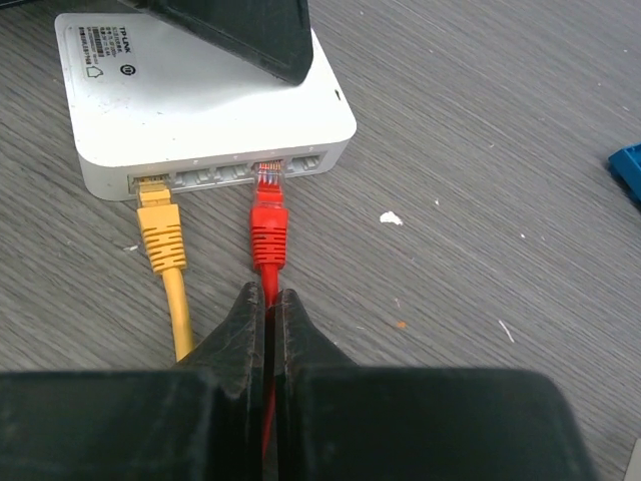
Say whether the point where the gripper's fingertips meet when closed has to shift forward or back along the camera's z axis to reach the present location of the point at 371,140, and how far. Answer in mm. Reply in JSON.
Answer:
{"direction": "forward", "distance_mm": 56}

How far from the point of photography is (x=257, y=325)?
4.25 inches

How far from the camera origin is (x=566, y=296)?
20.2 centimetres

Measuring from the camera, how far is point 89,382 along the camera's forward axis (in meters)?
0.033

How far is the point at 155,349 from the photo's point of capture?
133mm

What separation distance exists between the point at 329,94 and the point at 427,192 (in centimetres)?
6.5

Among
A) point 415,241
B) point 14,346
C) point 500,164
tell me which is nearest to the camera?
point 14,346

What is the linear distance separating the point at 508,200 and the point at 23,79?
218 mm

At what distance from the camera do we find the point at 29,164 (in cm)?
14.4

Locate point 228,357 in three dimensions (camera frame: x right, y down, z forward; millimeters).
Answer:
(-18, 23, 84)

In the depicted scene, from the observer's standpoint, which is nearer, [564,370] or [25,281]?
[25,281]

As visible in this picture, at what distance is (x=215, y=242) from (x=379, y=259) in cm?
6.5

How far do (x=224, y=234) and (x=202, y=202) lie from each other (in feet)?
0.050

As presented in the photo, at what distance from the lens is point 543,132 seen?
25.1 centimetres

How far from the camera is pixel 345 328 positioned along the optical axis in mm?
159

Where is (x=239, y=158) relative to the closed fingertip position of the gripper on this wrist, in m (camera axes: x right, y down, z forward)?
(-0.012, -0.049, 0.004)

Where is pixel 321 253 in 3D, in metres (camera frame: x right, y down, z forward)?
(0.000, 0.005, 0.169)

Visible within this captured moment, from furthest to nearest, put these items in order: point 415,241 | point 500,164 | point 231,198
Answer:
1. point 500,164
2. point 415,241
3. point 231,198

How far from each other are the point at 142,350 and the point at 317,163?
9.7 cm

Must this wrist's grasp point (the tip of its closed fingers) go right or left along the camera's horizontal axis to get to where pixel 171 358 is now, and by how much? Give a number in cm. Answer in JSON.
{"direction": "left", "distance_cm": 3.0}

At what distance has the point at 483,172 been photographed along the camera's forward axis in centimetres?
22.0

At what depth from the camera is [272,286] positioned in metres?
0.147

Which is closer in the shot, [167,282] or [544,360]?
[167,282]

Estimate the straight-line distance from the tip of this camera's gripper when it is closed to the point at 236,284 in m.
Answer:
0.014

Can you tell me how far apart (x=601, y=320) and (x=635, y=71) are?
0.208 metres

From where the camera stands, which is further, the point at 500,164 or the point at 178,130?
the point at 500,164

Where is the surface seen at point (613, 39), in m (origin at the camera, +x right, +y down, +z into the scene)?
(0.206, -0.142, 0.326)
